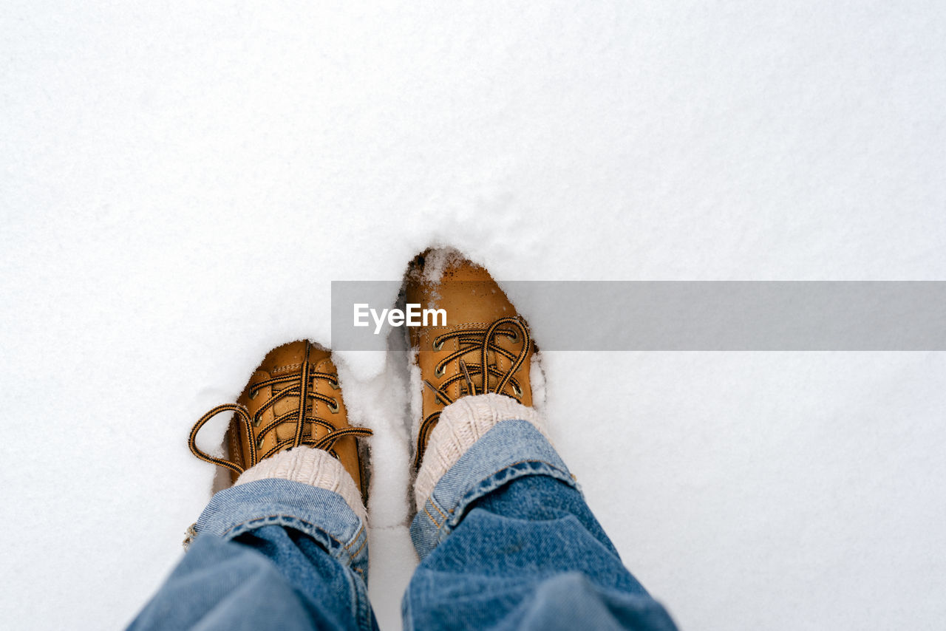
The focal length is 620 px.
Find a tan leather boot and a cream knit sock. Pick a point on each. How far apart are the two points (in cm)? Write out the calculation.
Tan leather boot: at (465, 337), depth ~ 57.4 cm
Cream knit sock: at (465, 434), depth ~ 47.3 cm
Offset across the image ~ 7.1 cm
Depth offset = 57.4 - 47.3 = 10.1 cm
Total distance = sqrt(offset across the image**2 + depth offset**2) = sqrt(7.1**2 + 10.1**2) = 12.3 cm
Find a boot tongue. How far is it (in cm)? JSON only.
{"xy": [284, 408], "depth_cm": 55.2}
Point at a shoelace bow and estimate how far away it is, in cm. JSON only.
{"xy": [300, 418], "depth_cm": 53.6}
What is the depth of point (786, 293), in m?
0.55
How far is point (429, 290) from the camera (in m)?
0.57
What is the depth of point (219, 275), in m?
0.51
